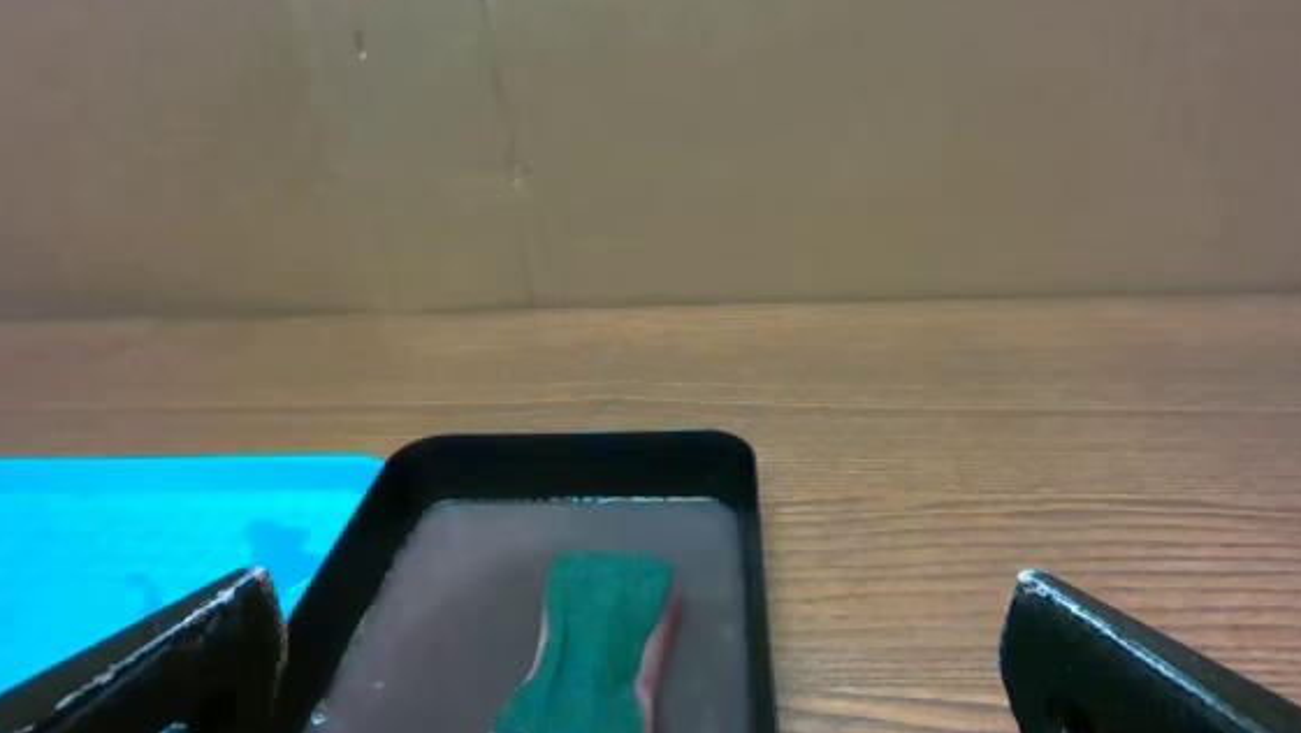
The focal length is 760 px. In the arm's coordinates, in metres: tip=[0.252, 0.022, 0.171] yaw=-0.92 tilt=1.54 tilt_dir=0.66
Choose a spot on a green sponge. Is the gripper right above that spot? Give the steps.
Green sponge: at (594, 639)
Where the gripper would land: below the picture
Offset right in the picture ≈ -0.029 m
Offset up in the picture ≈ 0.137 m
Picture right, in the arm's axes = (cos(yaw), sin(yaw)) = (cos(-0.92), sin(-0.92)) = (0.606, -0.796)
Picture up, in the arm's axes = (-sin(yaw), cos(yaw)) = (0.796, 0.606)
Move = offset right · picture right + offset up · picture up = -0.029 · (0.606, -0.796) + 0.137 · (0.796, 0.606) = (0.091, 0.106) m
Goal = tip + move = (0.252, 0.022) + (0.091, 0.106) = (0.343, 0.128) m
Distance to move = √(0.091² + 0.106²) = 0.140 m
Lined up (within 0.02 m)? 0.140 ≥ 0.02, so no
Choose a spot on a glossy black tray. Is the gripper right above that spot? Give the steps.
Glossy black tray: at (576, 453)
Where the gripper would land: below the picture
Offset right in the picture ≈ -0.046 m
Offset up in the picture ≈ 0.256 m
Picture right, in the arm's axes = (cos(yaw), sin(yaw)) = (cos(-0.92), sin(-0.92)) = (0.606, -0.796)
Picture up, in the arm's axes = (-sin(yaw), cos(yaw)) = (0.796, 0.606)
Move = offset right · picture right + offset up · picture up = -0.046 · (0.606, -0.796) + 0.256 · (0.796, 0.606) = (0.176, 0.192) m
Goal = tip + move = (0.252, 0.022) + (0.176, 0.192) = (0.428, 0.214) m
Distance to move = √(0.176² + 0.192²) = 0.260 m
Lined up (within 0.02 m)? 0.260 ≥ 0.02, so no
